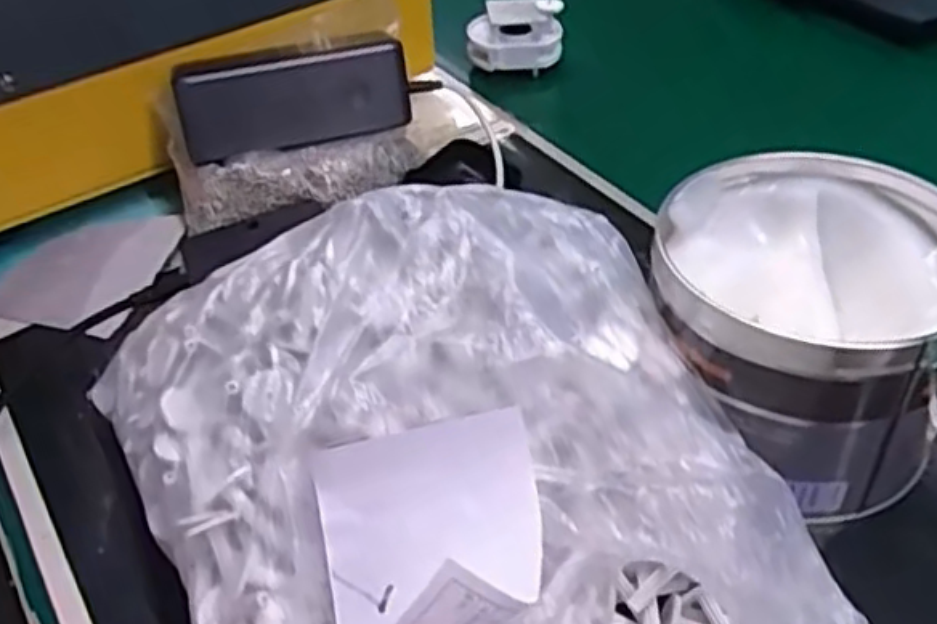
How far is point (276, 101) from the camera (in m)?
0.505
